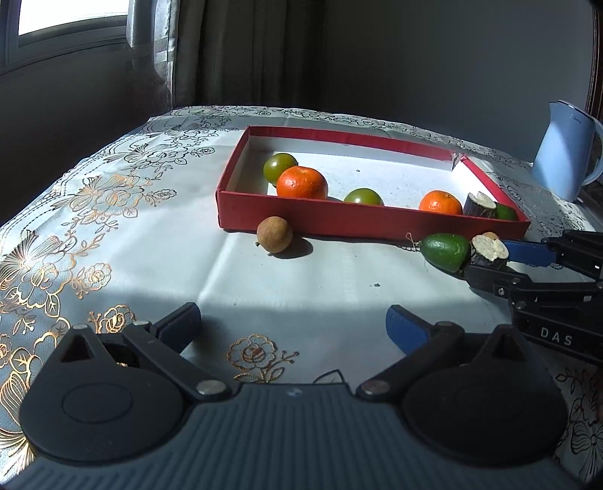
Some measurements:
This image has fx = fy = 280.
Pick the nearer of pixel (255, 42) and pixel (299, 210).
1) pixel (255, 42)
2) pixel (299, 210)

2) pixel (299, 210)

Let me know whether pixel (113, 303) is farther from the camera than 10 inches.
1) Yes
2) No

2) No

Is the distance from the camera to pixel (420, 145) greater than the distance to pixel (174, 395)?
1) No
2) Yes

2) Yes

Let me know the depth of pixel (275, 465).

1.5 inches

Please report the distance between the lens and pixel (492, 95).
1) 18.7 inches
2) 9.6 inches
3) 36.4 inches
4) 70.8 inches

3) 36.4 inches

